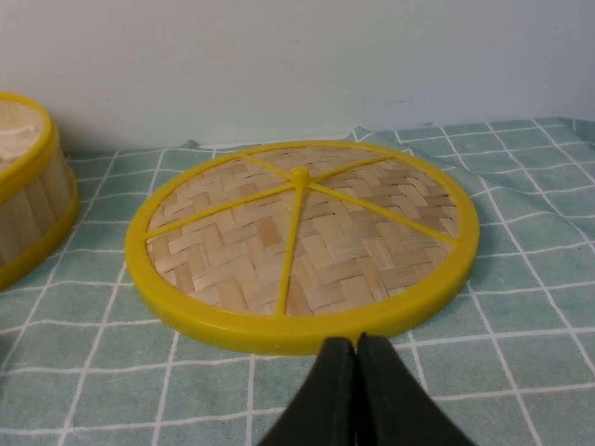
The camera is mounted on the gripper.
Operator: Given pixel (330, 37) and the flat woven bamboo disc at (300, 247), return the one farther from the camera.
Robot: pixel (330, 37)
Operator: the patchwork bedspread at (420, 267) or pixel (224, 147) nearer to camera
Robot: not found
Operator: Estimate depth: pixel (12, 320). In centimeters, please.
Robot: approximately 34.9 cm
